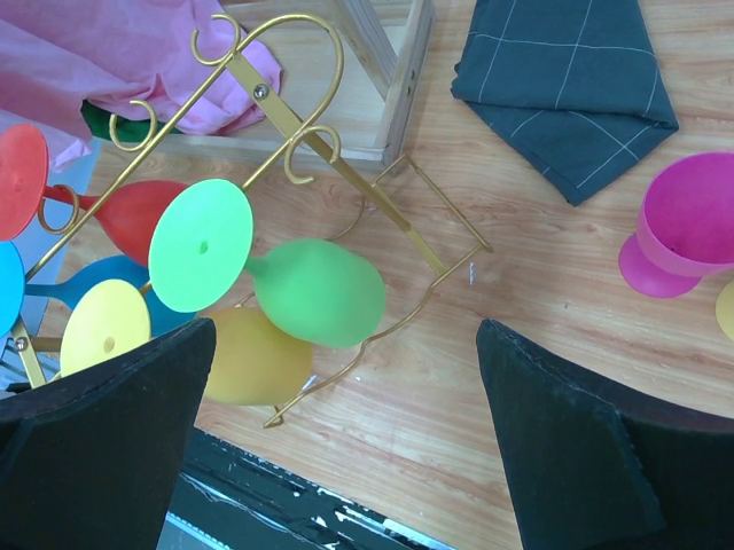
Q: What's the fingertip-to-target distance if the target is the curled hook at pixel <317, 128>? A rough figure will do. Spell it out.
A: One hundred thirty millimetres
